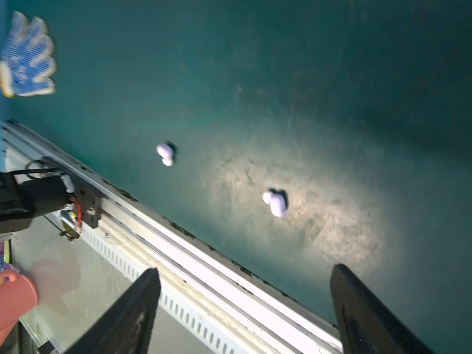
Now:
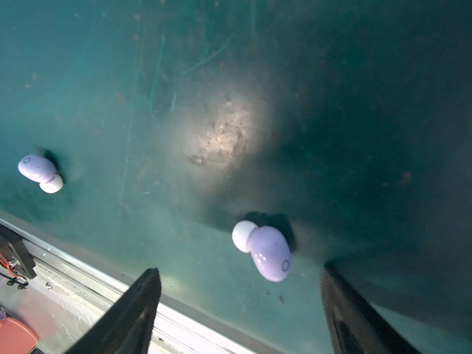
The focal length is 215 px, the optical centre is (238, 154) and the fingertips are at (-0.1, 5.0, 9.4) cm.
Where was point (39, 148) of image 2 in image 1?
[168, 142]
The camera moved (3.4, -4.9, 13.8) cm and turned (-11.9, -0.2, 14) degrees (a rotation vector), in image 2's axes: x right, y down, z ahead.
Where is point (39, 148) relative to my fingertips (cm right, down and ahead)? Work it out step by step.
In image 1: (168, 142)
Lens distortion: small
With the camera's turn undone = (168, 142) rotated by (11.9, 0.2, -14) degrees = (161, 114)
Shift in x = 161 − 39 = 122 px
Pixels from centre = 161 − 238 = -77 px
Depth = (focal length × move right − pixels from centre × move ahead) ÷ shift = (215 × 3.4 − (-77) × 13.8) ÷ 122 = (731 − (-1062.6)) ÷ 122 = 1793.6 ÷ 122 = 14.7 cm
Right of the camera = (x − centre x) × depth ÷ focal length = (39 − 238) × 14.7 ÷ 215 = -13.6 cm
Down from the camera = (y − centre y) × depth ÷ focal length = (148 − 154) × 14.7 ÷ 215 = -0.4 cm
From the fingertips = (right, down, depth) − fingertips = (-13.6, -0.4, 14.7) − (-0.1, 5.0, 9.4) = (-13.5, -5.4, 5.3) cm
Between the fingers? no
